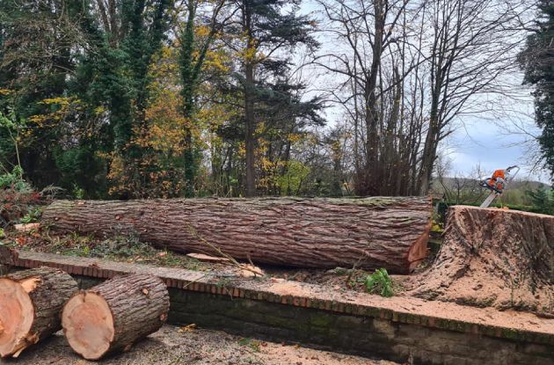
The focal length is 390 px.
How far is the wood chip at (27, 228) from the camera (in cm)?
552.7
